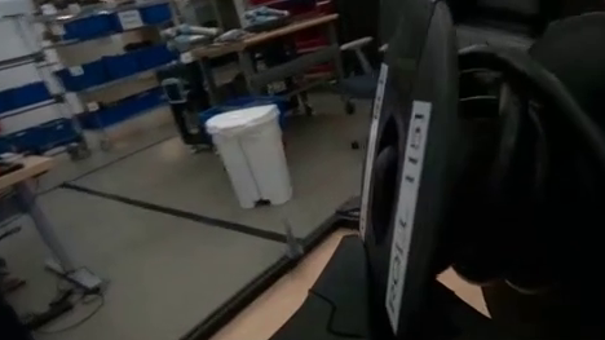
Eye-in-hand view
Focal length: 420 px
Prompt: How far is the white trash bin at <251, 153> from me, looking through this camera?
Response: 2.64 m.

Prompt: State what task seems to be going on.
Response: Unclear; no specific task is visible

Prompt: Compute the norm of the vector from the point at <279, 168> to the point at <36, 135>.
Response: 3.56 m.

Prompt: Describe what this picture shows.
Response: A tilted, slightly blurry view of a workshop with a white trash bin on a grey floor, shelves of blue bins and workbenches behind it, and a dark object with white lettered labels close to the camera on the right.

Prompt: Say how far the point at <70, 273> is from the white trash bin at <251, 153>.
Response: 1.25 m.

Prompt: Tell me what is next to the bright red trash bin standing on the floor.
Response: The trash bin standing on the floor is white, not red.

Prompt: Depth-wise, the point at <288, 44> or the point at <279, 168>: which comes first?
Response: The point at <279, 168>.

